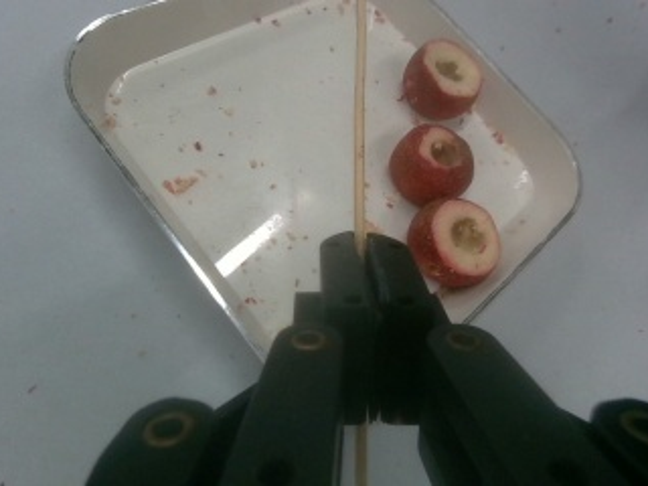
7.3 cm: is the tray @ (106, 53) farther than that from the camera?
A. No
B. Yes
B
6 cm: is pixel (69, 341) farther than that from the camera?
A. Yes
B. No
A
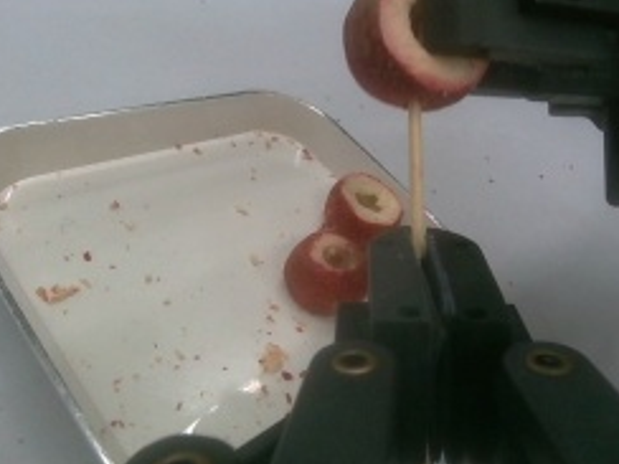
9.1 cm: is the tray @ (84, 143) farther than that from the camera?
A. No
B. Yes
B
20 cm: is pixel (582, 130) farther than that from the camera?
A. Yes
B. No
A
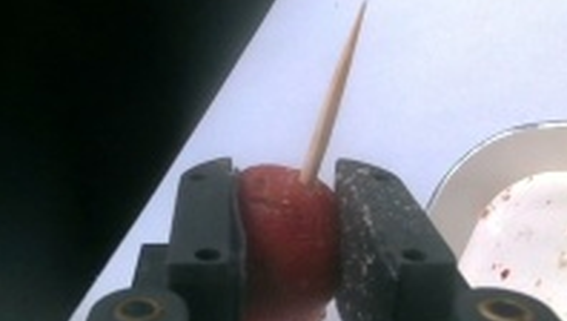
20 cm: is the red fruit @ (287, 247) farther than that from the camera?
A. Yes
B. No
B
260 cm: is pixel (55, 121) farther than that from the camera?
A. Yes
B. No
B
